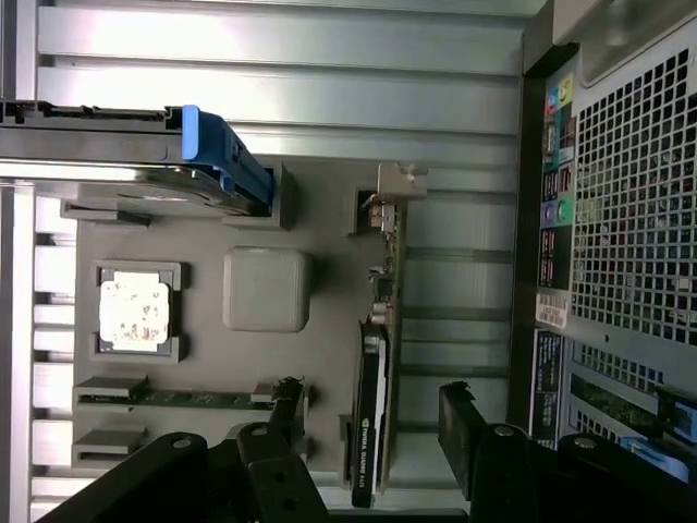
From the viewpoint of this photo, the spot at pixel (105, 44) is 28.4 cm away.
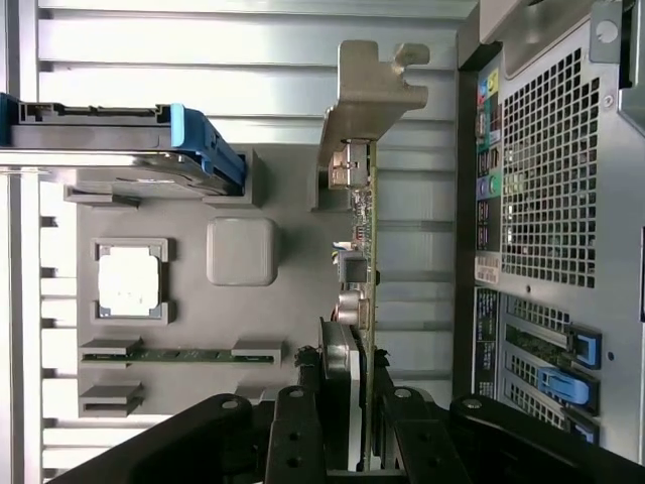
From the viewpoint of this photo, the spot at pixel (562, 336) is 19.8 cm away.
